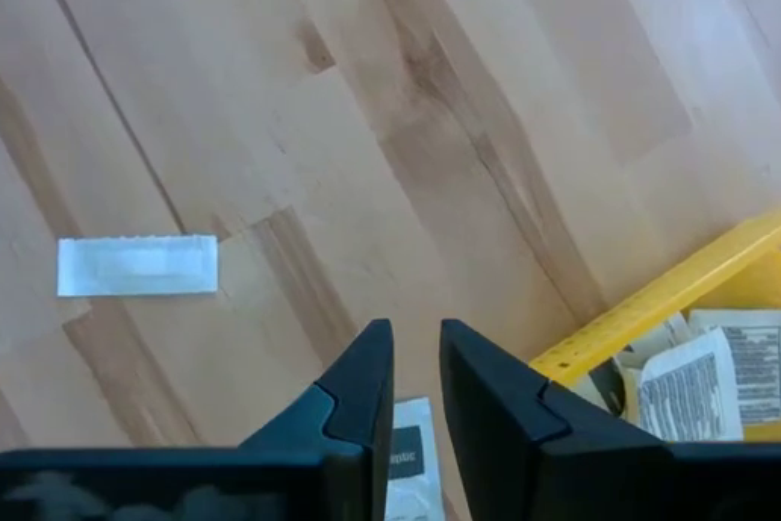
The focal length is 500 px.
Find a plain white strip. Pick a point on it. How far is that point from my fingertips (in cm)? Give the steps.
Where the fingertips would meet: pixel (428, 345), depth ≈ 10.9 cm
Plain white strip: pixel (140, 265), depth ≈ 19.4 cm
Ahead = object depth − fingertip depth = 19.4 − 10.9 = 8.5 cm
Right of the fingertips ≈ -10.5 cm
Down from the fingertips ≈ -1.7 cm
Straight-line distance = √(ahead² + right² + down²) = √(8.5² + (-10.5)² + (-1.7)²) = 13.6 cm
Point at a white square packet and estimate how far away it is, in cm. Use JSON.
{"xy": [413, 470], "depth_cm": 20.1}
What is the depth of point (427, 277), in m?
0.205
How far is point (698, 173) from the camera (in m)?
0.220
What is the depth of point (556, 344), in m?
0.209
